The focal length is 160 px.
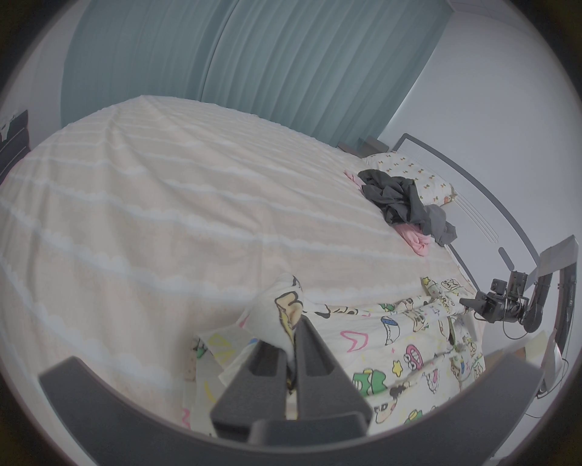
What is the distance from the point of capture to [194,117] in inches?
17.32

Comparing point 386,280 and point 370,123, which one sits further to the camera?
point 370,123

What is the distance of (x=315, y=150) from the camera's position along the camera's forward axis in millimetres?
703

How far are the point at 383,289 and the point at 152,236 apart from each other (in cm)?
31.1

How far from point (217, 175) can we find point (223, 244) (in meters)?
0.152

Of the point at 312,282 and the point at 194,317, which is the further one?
the point at 312,282

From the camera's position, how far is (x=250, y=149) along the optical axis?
0.387 meters

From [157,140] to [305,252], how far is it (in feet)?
1.292

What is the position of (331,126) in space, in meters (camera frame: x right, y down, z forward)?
(0.380, -0.979, 1.253)

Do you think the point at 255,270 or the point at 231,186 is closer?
the point at 255,270

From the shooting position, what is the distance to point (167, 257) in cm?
12.8

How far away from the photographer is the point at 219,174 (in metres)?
0.254

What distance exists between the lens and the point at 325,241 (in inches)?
9.32

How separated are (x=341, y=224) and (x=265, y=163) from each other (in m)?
0.226

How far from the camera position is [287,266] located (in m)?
0.181

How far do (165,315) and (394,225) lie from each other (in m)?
0.552

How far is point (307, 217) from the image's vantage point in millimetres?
271

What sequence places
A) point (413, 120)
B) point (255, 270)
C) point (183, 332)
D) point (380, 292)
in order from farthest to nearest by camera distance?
point (413, 120), point (380, 292), point (255, 270), point (183, 332)

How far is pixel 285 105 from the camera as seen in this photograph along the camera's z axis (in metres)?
1.053

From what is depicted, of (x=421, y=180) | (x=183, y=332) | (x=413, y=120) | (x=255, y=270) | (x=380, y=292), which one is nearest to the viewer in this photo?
(x=183, y=332)

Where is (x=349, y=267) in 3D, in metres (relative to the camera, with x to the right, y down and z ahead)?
(0.087, 0.050, 0.220)

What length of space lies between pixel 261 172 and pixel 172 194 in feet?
0.606

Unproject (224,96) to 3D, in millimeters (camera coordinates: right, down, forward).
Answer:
(-499, -1030, 903)
